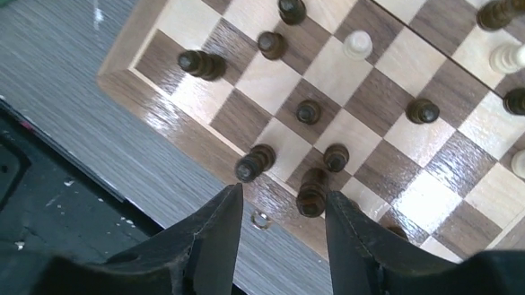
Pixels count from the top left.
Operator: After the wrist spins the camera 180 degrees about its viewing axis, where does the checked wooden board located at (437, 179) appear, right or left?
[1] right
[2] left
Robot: [2] left
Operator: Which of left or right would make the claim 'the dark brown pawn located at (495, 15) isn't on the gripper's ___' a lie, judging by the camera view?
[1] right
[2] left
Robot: [1] right
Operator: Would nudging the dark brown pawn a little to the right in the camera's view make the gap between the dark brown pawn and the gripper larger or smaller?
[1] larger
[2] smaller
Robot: [1] larger
